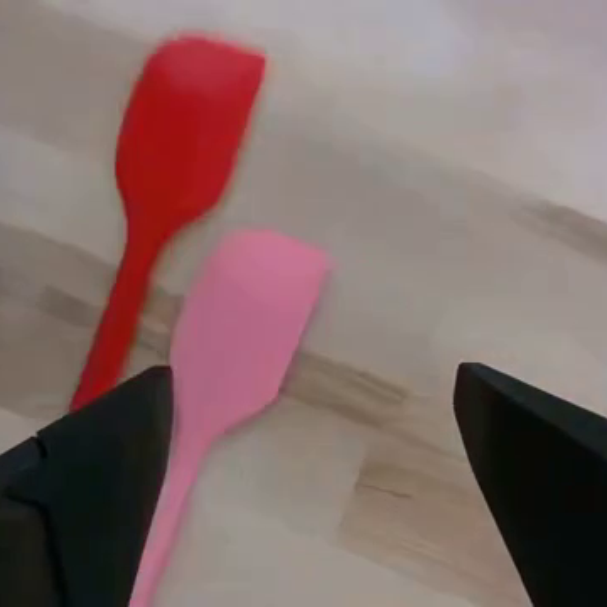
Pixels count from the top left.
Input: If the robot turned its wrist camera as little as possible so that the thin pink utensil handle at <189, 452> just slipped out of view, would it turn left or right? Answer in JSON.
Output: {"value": "right"}
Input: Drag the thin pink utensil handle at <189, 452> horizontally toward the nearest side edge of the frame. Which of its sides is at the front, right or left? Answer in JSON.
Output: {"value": "left"}
